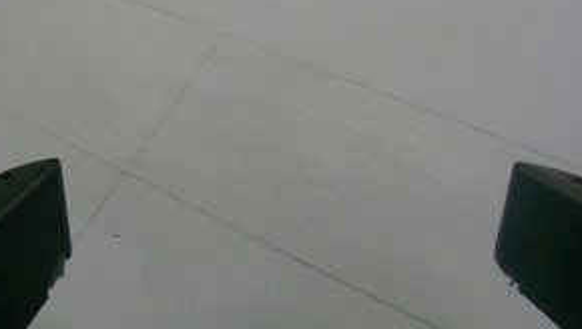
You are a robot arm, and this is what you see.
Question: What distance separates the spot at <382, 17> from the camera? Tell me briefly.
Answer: The spot at <382, 17> sits about 24.5 centimeters away.

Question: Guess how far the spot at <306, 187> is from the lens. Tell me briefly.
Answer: 19.7 centimeters from the camera.

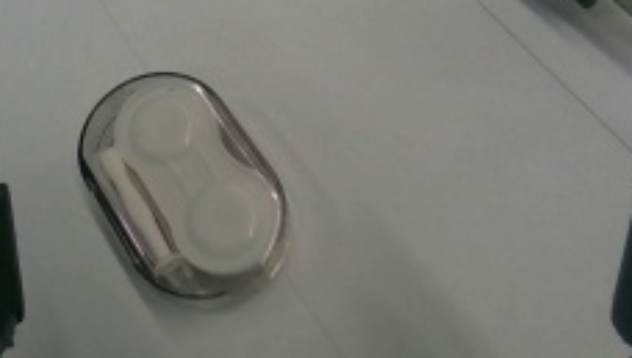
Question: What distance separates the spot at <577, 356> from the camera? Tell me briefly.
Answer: The spot at <577, 356> sits about 14.8 centimeters away.

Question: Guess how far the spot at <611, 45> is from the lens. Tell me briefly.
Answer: 17.6 centimeters from the camera.

